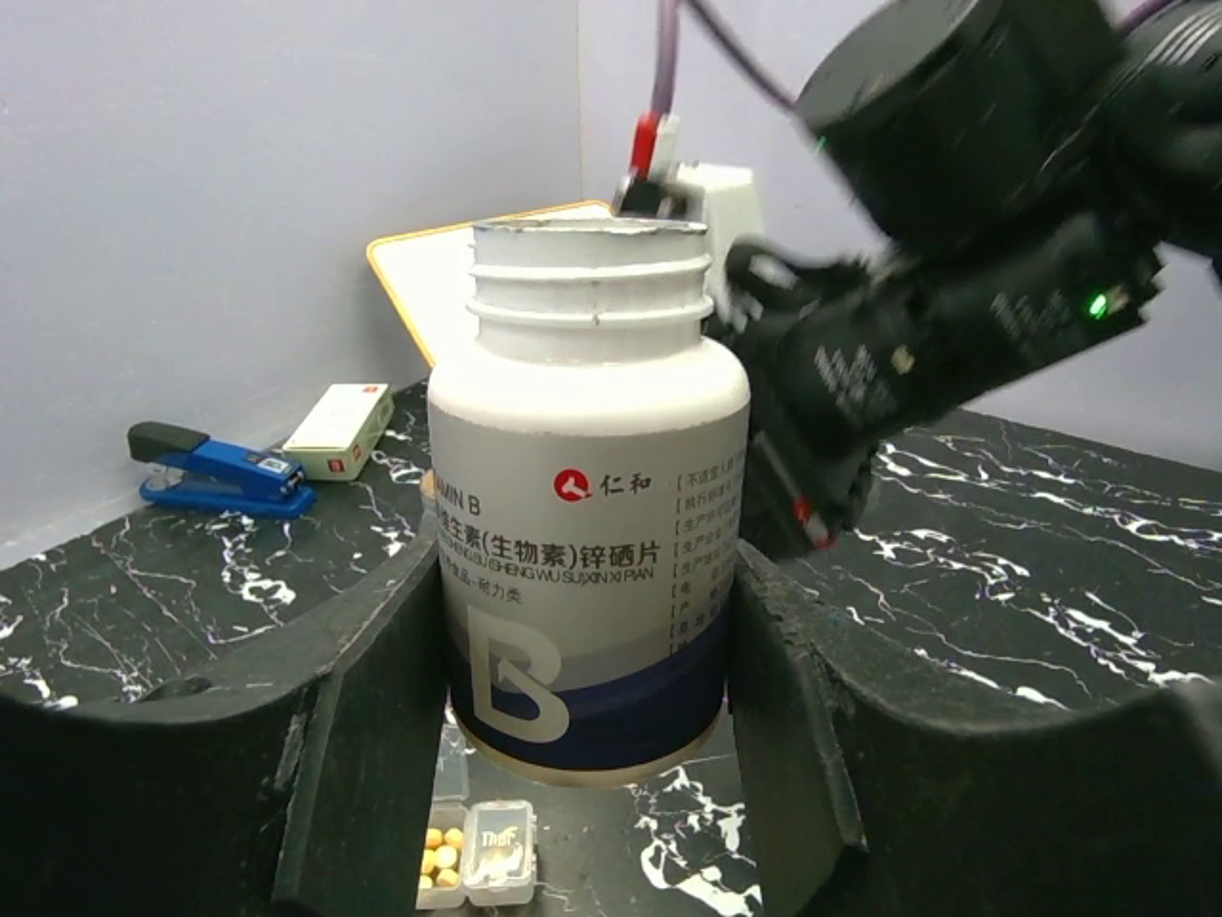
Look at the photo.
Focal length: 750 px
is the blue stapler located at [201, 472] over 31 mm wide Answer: yep
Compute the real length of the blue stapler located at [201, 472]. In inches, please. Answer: 5.7 in
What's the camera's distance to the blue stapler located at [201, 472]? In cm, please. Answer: 58.1 cm
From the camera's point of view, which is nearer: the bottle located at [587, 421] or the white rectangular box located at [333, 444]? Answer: the bottle
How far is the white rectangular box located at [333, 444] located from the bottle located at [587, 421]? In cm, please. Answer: 54.8 cm
